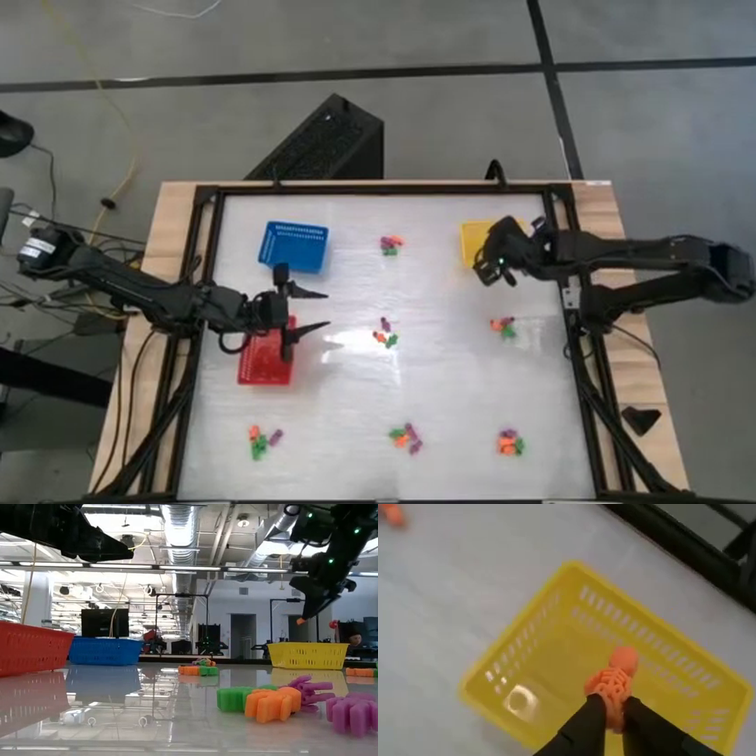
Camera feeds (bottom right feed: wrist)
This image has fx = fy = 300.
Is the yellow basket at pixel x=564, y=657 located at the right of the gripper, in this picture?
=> nope
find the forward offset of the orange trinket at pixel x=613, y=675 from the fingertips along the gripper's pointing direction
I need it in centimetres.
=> 0.9
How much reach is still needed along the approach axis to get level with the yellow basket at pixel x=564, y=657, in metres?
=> 0.118
